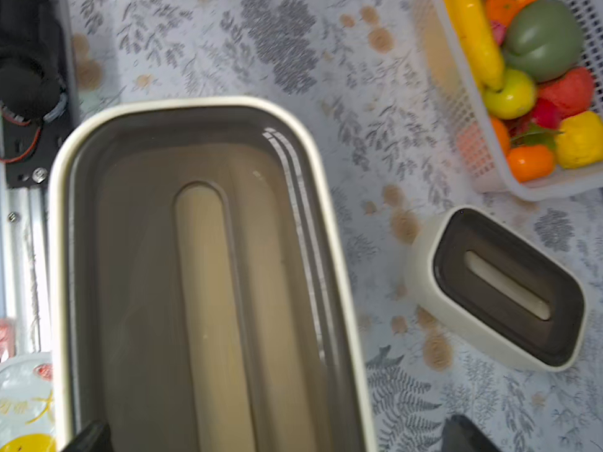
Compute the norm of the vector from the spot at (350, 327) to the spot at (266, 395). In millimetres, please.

44 mm.

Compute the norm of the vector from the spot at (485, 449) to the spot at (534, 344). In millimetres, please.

464 mm.

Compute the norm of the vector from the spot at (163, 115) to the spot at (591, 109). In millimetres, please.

648 mm.

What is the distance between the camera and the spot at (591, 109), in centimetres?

61.1 cm.

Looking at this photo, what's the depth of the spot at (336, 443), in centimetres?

17.3 cm.

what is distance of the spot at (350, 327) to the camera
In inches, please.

7.1 in.

